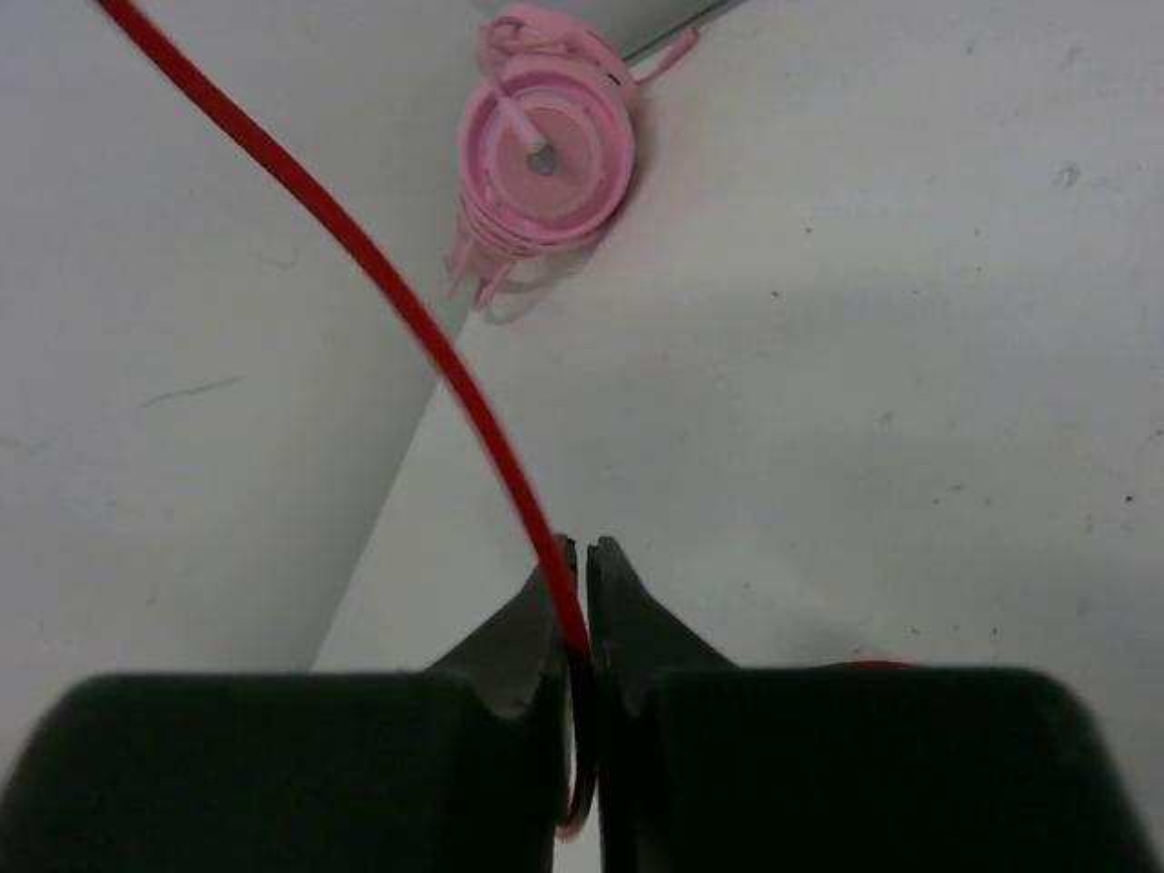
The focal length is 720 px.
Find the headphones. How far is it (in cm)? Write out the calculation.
Pixel: (548, 135)
Edge pixels: (459, 141), (629, 178)
Size in pixels = √((629 − 459)² + (178 − 141)²) = 174 px
Physical size ≈ 10.0 cm
Distance from the camera = focal length × physical size ÷ size in pixels = 720 × 10.0 ÷ 174 = 41.4 cm
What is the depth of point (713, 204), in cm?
35.5
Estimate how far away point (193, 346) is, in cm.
59.1
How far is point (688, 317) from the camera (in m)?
0.335
